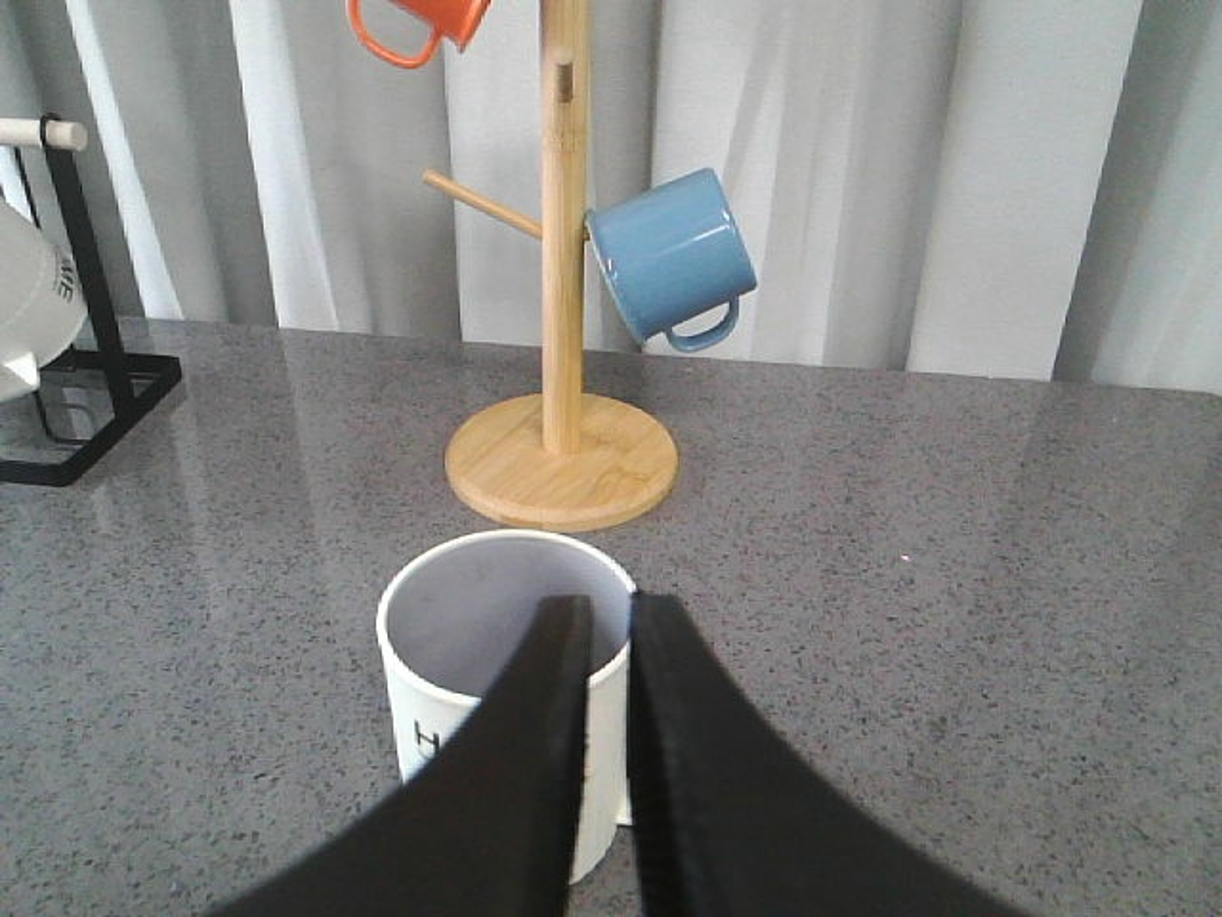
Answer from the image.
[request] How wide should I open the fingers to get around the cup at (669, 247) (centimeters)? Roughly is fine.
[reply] Looks like 7 cm.
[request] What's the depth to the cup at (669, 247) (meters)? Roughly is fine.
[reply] About 0.45 m.
